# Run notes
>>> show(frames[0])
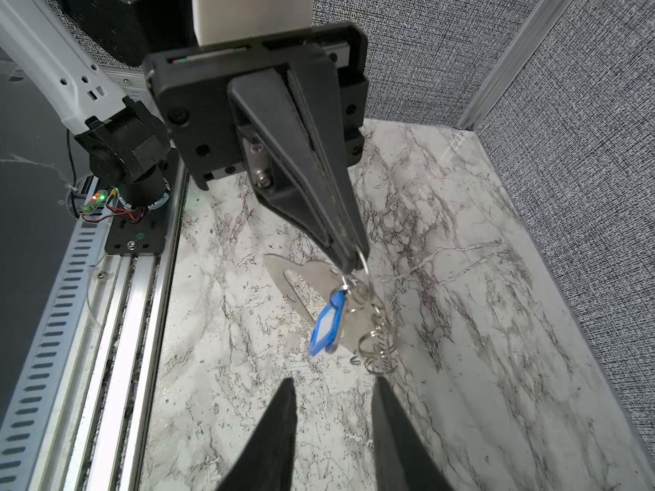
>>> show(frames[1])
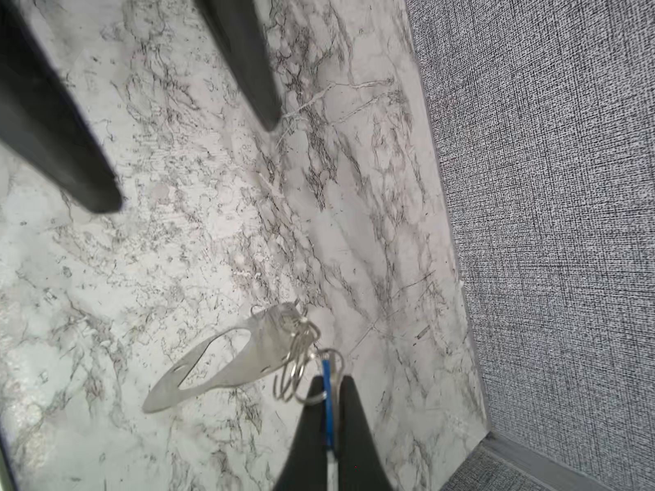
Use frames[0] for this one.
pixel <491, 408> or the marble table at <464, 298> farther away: The marble table at <464, 298>
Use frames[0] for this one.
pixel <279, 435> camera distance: 7.0 cm
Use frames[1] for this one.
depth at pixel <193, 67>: 35.8 cm
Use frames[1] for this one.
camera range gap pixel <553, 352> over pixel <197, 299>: 18.7 cm
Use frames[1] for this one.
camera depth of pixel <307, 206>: 43.3 cm
